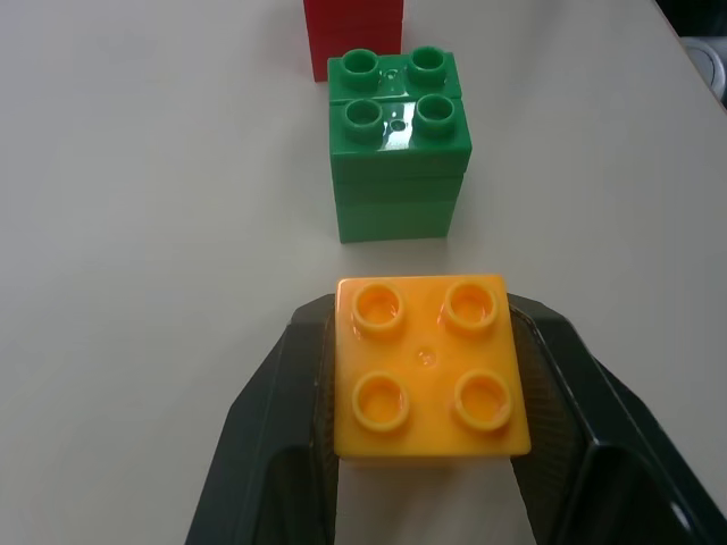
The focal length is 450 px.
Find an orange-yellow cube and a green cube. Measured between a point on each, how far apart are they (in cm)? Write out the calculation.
Orange-yellow cube: at (429, 366), depth: about 7.9 cm
Green cube: at (399, 145), depth: about 9.6 cm
Difference across the image: about 4.4 cm
Depth difference = 9.6 - 7.9 = 1.7 cm
Total distance = sqrt(difference across the image^2 + depth difference^2) = sqrt(4.4^2 + 1.7^2) = 4.7 cm
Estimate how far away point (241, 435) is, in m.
0.061
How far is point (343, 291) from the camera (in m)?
0.088
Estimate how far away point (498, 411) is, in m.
0.074
